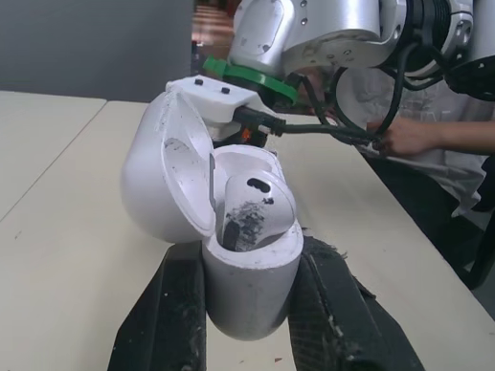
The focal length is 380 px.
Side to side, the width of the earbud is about 0.5 inches.
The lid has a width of 0.8 inches.
